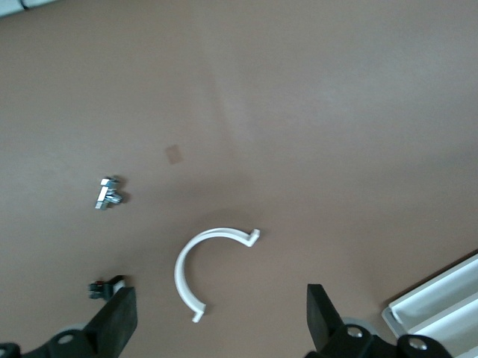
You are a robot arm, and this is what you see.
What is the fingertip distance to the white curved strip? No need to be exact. 0.32 metres
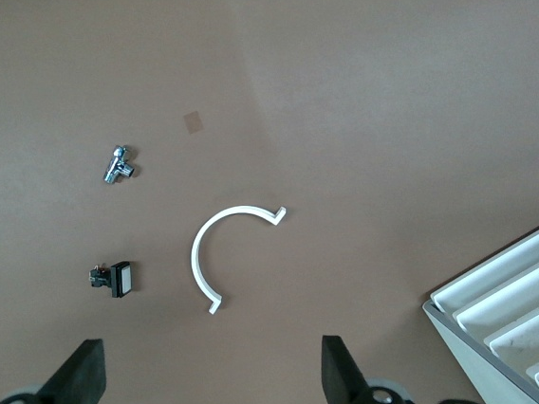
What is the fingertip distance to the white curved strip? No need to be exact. 0.40 metres
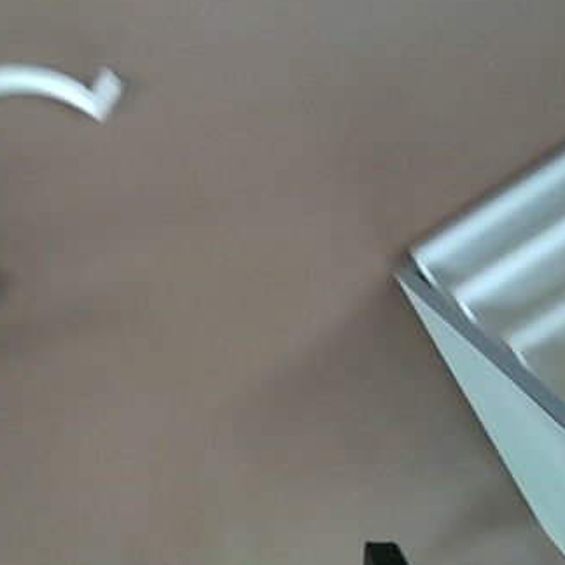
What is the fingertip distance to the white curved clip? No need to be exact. 0.36 metres
